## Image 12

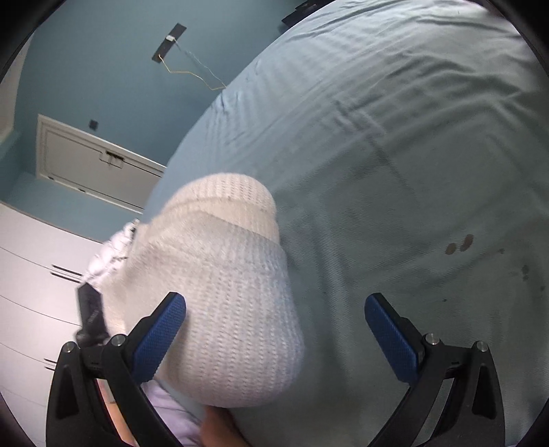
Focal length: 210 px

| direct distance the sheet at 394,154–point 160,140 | 1799 millimeters |
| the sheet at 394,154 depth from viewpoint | 179 millimeters |
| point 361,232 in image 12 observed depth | 187 millimeters |
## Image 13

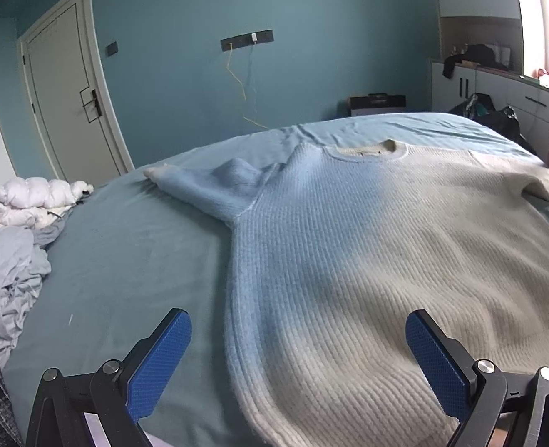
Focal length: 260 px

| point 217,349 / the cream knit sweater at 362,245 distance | 219 millimeters |
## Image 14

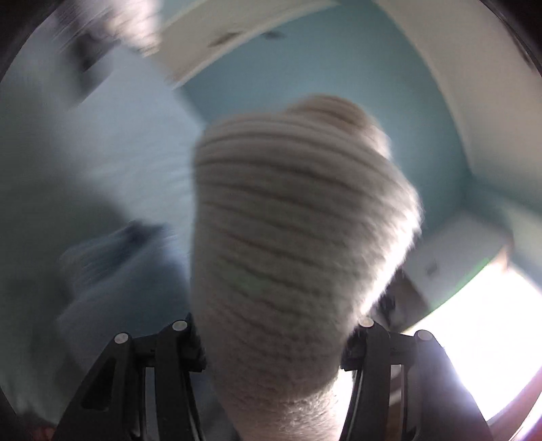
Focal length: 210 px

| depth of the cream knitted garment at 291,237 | 61 millimeters |
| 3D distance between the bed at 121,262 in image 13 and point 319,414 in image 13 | 422 millimeters |
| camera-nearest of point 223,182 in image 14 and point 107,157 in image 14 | point 223,182 in image 14 |
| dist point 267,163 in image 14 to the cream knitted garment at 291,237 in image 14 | 24 millimeters |
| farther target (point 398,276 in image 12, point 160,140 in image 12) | point 160,140 in image 12 |
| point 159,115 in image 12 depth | 1260 millimeters |
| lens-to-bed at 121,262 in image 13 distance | 420 millimeters |
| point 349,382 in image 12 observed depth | 147 millimeters |
